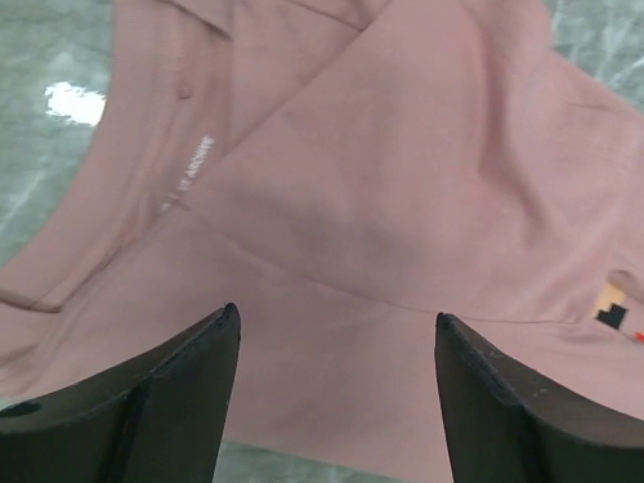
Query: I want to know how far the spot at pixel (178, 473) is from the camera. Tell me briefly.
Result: Depth: 4.0 inches.
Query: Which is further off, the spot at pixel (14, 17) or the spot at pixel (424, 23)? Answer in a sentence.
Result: That's the spot at pixel (424, 23).
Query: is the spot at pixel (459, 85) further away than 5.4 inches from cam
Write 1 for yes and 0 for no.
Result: 1
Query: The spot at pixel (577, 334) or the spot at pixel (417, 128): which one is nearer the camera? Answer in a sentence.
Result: That's the spot at pixel (417, 128).
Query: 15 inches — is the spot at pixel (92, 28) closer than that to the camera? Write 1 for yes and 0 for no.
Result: 1
